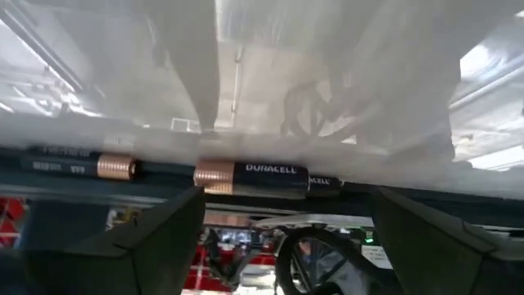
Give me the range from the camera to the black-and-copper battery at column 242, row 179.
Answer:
117 millimeters or so.
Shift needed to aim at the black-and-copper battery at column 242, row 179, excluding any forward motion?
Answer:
Shift 20 millimeters left and 3 millimeters up.
